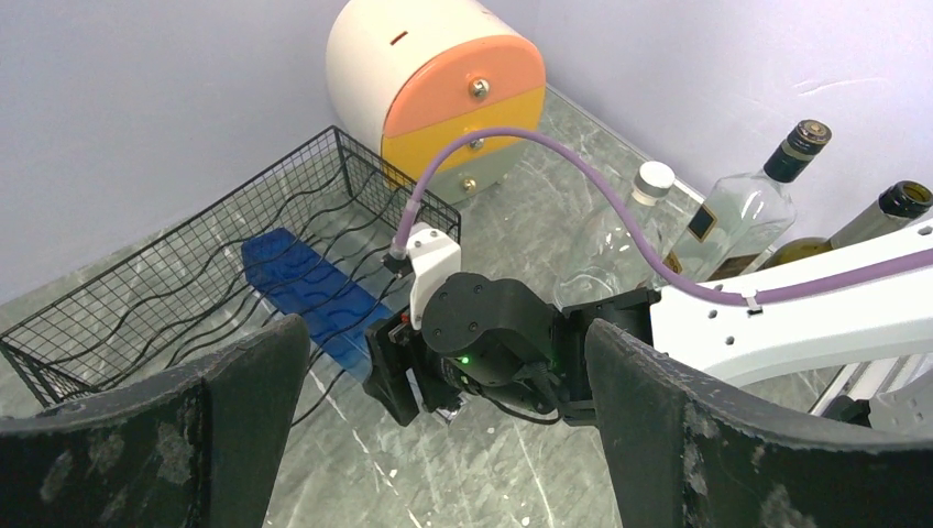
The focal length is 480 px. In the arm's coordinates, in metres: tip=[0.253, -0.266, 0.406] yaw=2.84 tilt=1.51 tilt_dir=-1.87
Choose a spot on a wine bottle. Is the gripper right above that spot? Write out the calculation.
Wine bottle: pixel (746, 213)
Going straight down, the gripper lands at: (425, 514)
Gap right in the image ≈ 0.298 m
Gap up in the image ≈ 0.246 m
Image right, in the arm's axes = (cos(yaw), sin(yaw)) = (cos(2.84), sin(2.84)) = (-0.955, 0.297)
Image up, in the arm's axes = (-sin(yaw), cos(yaw)) = (-0.297, -0.955)
Move = gap right × image right + gap up × image up = 0.298 × (-0.955, 0.297) + 0.246 × (-0.297, -0.955) = (-0.358, -0.146) m
New position = tip + move = (0.253, -0.266) + (-0.358, -0.146) = (-0.105, -0.412) m
Length of the move = √((-0.358)² + (-0.146)²) = 0.387 m
Lined up (within 0.02 m)? 0.387 ≥ 0.02, so no
